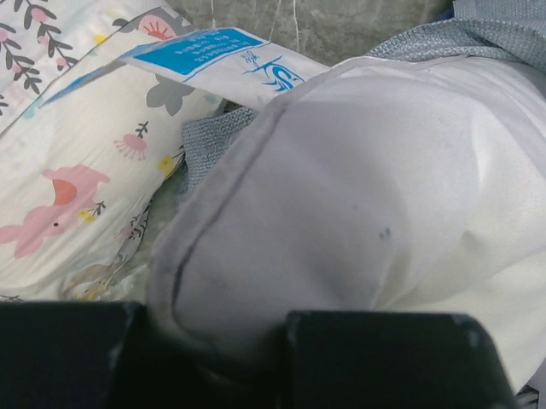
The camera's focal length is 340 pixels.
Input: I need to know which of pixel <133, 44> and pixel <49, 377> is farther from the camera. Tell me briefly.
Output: Between pixel <133, 44> and pixel <49, 377>, the greater distance from the camera belongs to pixel <133, 44>.
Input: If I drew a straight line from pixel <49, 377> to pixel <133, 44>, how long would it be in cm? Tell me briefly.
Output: A straight line from pixel <49, 377> to pixel <133, 44> would be 24.6 cm long.
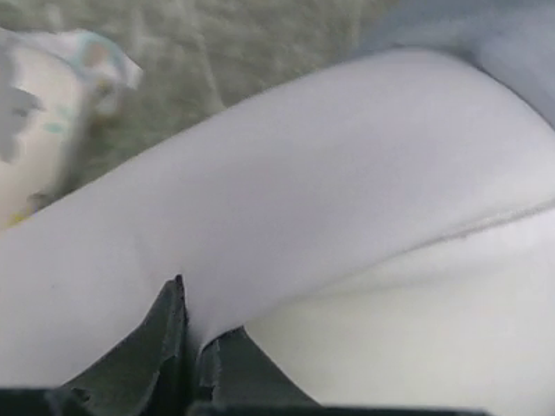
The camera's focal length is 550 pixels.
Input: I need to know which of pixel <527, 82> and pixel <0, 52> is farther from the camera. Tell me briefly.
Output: Between pixel <527, 82> and pixel <0, 52>, the greater distance from the camera belongs to pixel <0, 52>.
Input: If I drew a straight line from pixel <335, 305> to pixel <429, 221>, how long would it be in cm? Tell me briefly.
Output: A straight line from pixel <335, 305> to pixel <429, 221> would be 3.0 cm long.
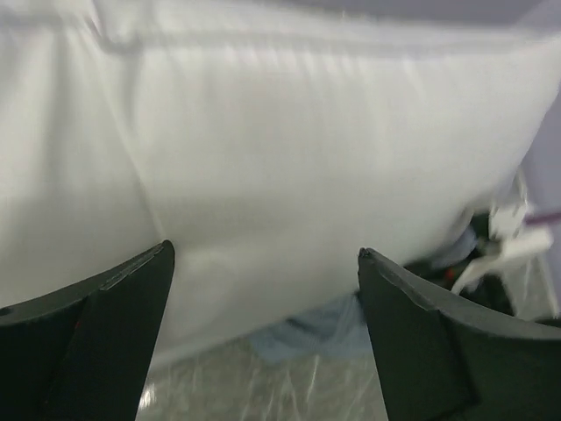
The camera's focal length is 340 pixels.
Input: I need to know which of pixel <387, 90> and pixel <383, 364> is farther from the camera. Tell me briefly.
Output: Between pixel <387, 90> and pixel <383, 364>, the greater distance from the camera belongs to pixel <387, 90>.
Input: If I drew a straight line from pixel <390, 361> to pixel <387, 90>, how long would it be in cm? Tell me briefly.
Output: A straight line from pixel <390, 361> to pixel <387, 90> would be 16.1 cm long.
